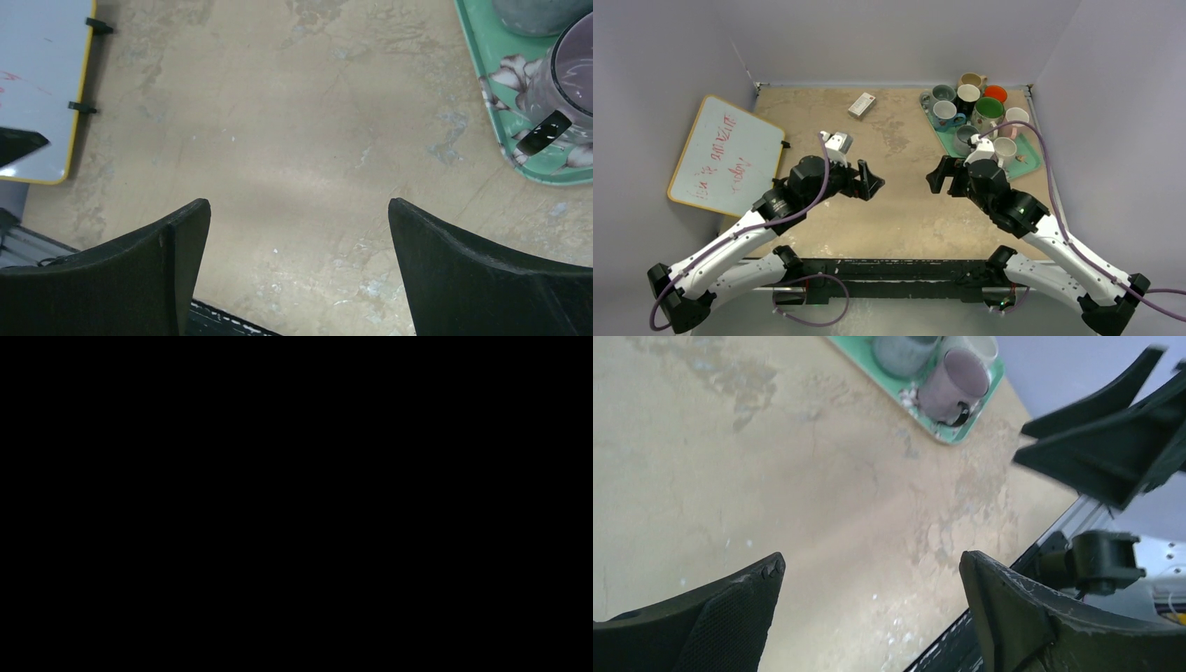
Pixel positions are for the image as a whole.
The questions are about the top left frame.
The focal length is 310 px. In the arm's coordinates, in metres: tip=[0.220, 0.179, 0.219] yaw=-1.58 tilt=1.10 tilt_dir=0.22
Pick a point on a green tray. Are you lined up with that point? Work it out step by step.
Green tray: at (482, 49)
Where the gripper would land if it went straight down: (376, 213)
Gap right in the picture ≈ 0.117 m
Gap up in the picture ≈ 0.167 m
Picture right, in the arm's axes = (cos(yaw), sin(yaw)) = (cos(-1.58), sin(-1.58)) = (-0.009, -1.000)
Picture up, in the arm's axes = (-sin(yaw), cos(yaw)) = (1.000, -0.009)
Move = gap right × picture right + gap up × picture up = 0.117 × (-0.009, -1.000) + 0.167 × (1.000, -0.009) = (0.166, -0.119) m
Target = tip + move = (0.220, 0.179) + (0.166, -0.119) = (0.386, 0.060) m
Distance to move = √(0.166² + (-0.119)²) = 0.204 m
Lined up (within 0.02 m)? 0.204 ≥ 0.02, so no
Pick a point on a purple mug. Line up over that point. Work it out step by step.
Purple mug: at (570, 77)
Where the gripper would land if it went straight down: (376, 213)
Gap right in the picture ≈ 0.185 m
Gap up in the picture ≈ 0.123 m
Picture right, in the arm's axes = (cos(yaw), sin(yaw)) = (cos(-1.58), sin(-1.58)) = (-0.009, -1.000)
Picture up, in the arm's axes = (-sin(yaw), cos(yaw)) = (1.000, -0.009)
Move = gap right × picture right + gap up × picture up = 0.185 × (-0.009, -1.000) + 0.123 × (1.000, -0.009) = (0.121, -0.186) m
Target = tip + move = (0.220, 0.179) + (0.121, -0.186) = (0.341, -0.007) m
Distance to move = √(0.121² + (-0.186)²) = 0.222 m
Lined up to begin with (within 0.02 m)? 0.222 ≥ 0.02, so no
